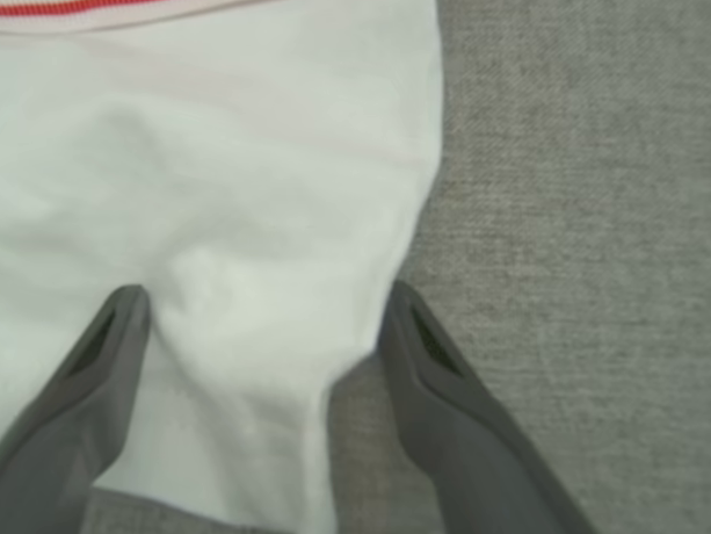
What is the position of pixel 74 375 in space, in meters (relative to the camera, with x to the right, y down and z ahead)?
(-0.040, 0.016, 0.077)

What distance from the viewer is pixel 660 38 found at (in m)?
0.131

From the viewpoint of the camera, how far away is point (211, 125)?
98 millimetres

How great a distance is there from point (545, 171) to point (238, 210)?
0.191 ft

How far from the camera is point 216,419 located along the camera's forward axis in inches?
3.51

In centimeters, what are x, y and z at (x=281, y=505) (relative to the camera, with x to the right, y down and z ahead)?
(-1.1, 3.6, 8.7)

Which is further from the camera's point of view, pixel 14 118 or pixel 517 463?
pixel 14 118

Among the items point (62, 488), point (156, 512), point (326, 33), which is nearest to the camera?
point (62, 488)

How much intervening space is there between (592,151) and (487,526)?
76mm

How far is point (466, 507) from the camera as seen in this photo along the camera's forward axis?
7.5 cm

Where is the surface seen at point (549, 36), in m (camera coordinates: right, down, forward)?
(0.040, -0.048, 0.128)

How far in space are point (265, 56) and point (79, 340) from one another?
65mm

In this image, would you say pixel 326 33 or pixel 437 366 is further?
pixel 326 33

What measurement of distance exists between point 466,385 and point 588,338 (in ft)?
0.098

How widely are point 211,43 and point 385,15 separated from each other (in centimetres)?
3.4

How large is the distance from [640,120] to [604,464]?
66mm

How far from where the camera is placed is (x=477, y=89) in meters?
0.121

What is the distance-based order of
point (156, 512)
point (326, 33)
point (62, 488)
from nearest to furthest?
point (62, 488), point (156, 512), point (326, 33)

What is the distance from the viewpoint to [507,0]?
13.2 centimetres

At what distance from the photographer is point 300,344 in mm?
91

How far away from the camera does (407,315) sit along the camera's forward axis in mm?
97

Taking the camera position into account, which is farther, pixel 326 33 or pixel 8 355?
pixel 326 33

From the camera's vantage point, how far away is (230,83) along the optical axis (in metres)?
0.108
